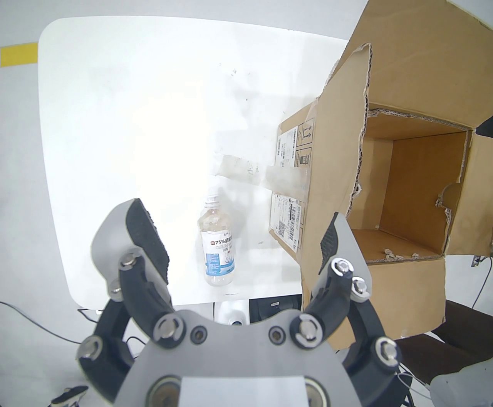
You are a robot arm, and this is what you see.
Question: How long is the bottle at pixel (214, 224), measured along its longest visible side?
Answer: Based on the photo, the length of the bottle at pixel (214, 224) is estimated at 0.198 m.

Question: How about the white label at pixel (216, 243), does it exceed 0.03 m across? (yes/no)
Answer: Yes

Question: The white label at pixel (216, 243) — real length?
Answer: The longest measurement of the white label at pixel (216, 243) is around 0.087 m.

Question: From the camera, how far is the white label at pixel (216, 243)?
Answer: Relative to the camera, the white label at pixel (216, 243) sits at a depth of 0.351 m.

